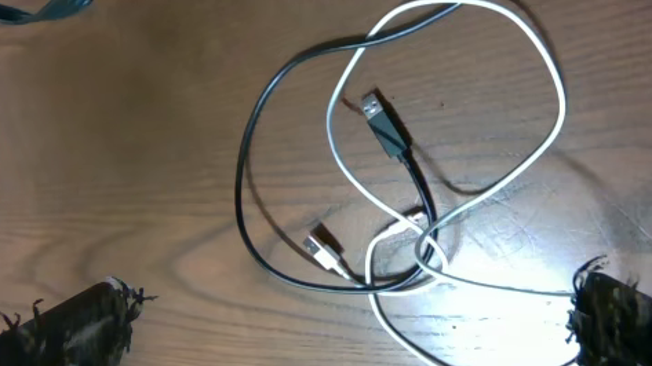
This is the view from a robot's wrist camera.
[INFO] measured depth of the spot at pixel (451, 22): 0.240 m.
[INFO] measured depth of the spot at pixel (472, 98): 0.243 m.
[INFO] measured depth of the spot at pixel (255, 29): 0.297 m.
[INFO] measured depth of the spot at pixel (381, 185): 0.278 m.
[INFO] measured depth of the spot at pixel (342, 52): 0.272 m.
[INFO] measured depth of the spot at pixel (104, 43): 0.363 m.
